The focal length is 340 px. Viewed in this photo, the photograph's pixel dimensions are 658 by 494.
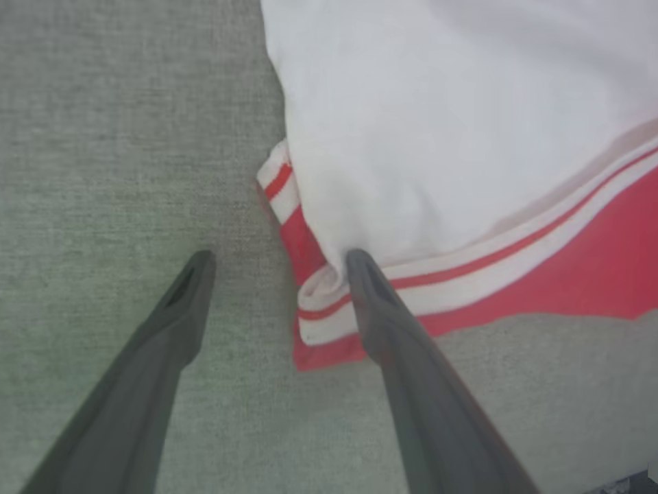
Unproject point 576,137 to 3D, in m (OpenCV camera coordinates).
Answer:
(0.094, -0.042, 0.133)

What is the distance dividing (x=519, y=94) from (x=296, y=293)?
106 millimetres

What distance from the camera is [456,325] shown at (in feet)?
0.448

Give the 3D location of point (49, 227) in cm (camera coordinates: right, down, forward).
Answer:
(-8.0, -0.5, 8.7)

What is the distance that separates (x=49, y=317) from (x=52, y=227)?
2.7 cm

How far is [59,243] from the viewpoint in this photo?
0.290 feet

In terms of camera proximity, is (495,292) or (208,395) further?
(495,292)

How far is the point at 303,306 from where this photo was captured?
0.368 ft

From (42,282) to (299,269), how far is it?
0.076 meters

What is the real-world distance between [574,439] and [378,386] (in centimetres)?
12.2

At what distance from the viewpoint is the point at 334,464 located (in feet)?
0.435

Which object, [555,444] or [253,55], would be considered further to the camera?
[555,444]

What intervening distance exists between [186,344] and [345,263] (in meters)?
0.055

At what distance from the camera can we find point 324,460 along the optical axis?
130 millimetres

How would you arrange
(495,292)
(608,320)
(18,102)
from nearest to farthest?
1. (18,102)
2. (495,292)
3. (608,320)

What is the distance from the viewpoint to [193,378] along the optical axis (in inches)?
4.22

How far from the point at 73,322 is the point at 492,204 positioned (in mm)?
144

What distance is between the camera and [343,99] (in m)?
0.105

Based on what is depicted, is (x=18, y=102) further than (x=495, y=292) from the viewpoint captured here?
No

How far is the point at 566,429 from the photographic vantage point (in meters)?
0.173

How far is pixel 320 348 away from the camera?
0.117m

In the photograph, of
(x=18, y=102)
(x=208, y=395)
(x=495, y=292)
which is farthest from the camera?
(x=495, y=292)

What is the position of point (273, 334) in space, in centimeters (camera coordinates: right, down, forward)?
(-1.9, 2.9, 11.3)
